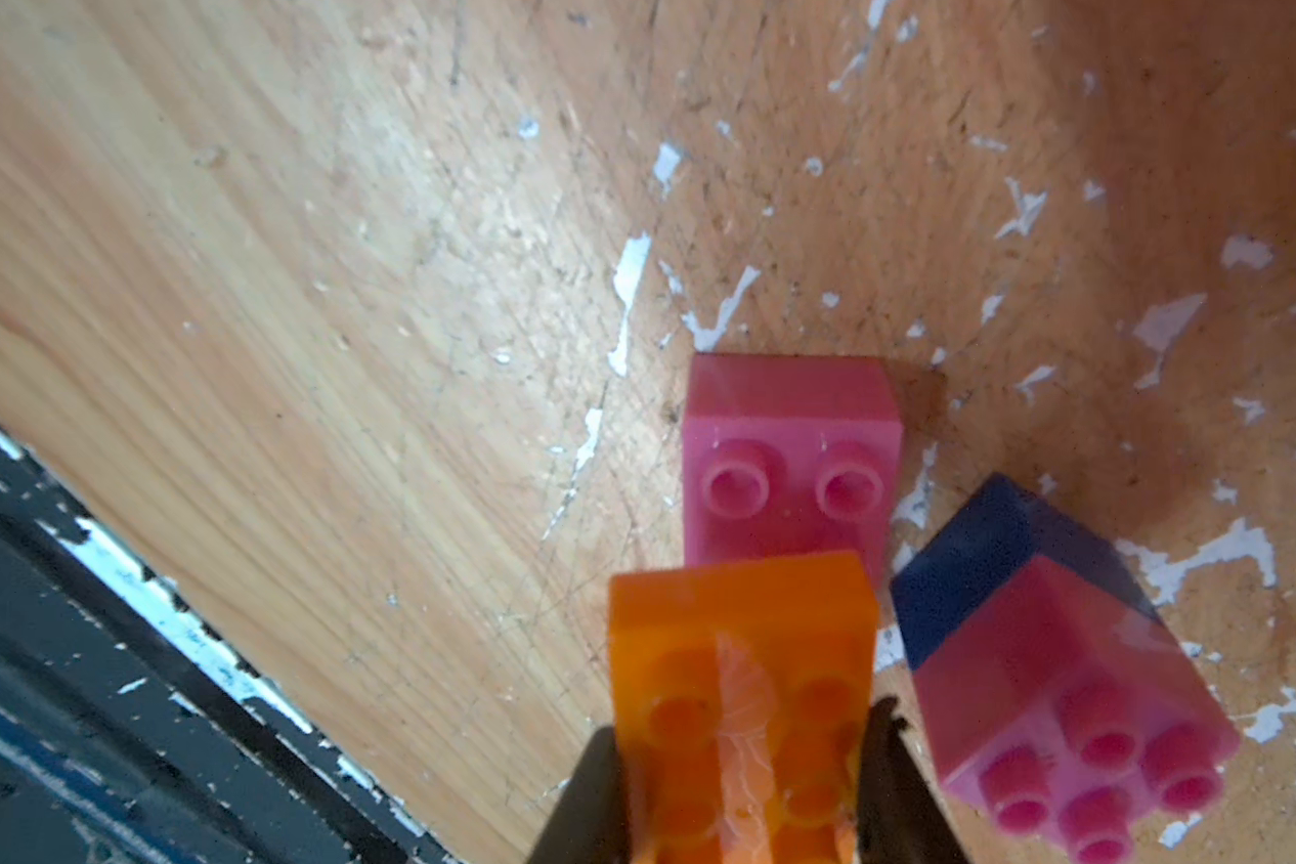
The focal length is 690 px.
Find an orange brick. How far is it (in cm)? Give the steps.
Pixel: (740, 646)
Edges: (628, 784), (858, 761)
Span in the image = sqrt((858 - 628)^2 + (784 - 761)^2) = 231 px
Actual span: about 2.9 cm
Distance = focal length * actual span / span in the image = 690 * 2.9 / 231 = 8.7 cm
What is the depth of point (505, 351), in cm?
11.3
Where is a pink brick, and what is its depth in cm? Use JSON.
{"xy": [1075, 723], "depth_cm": 9.1}
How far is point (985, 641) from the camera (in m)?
0.107
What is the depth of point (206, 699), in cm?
15.2
